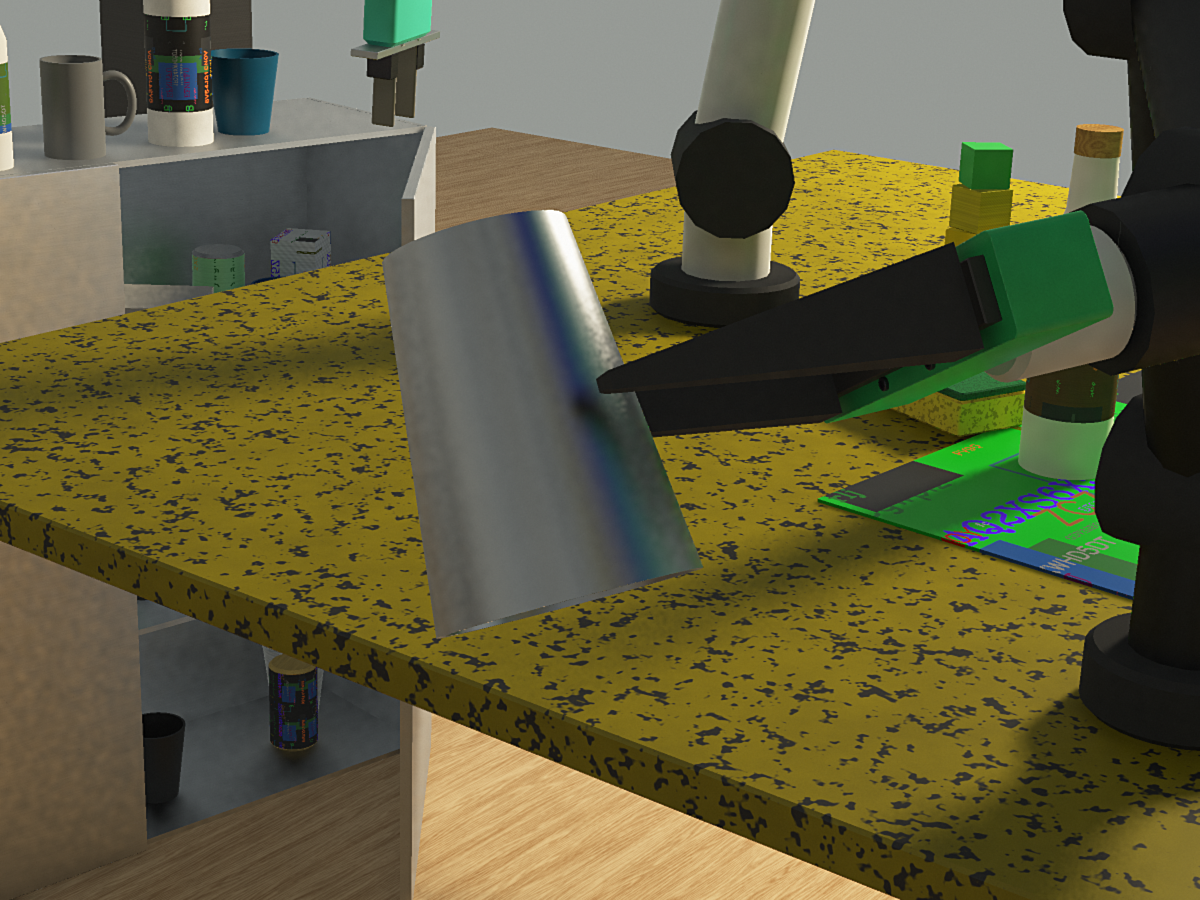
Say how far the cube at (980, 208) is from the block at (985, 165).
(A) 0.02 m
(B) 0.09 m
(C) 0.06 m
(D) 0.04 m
(D)
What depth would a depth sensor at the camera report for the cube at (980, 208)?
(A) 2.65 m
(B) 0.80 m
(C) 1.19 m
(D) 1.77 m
(D)
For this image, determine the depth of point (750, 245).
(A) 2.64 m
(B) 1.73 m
(B)
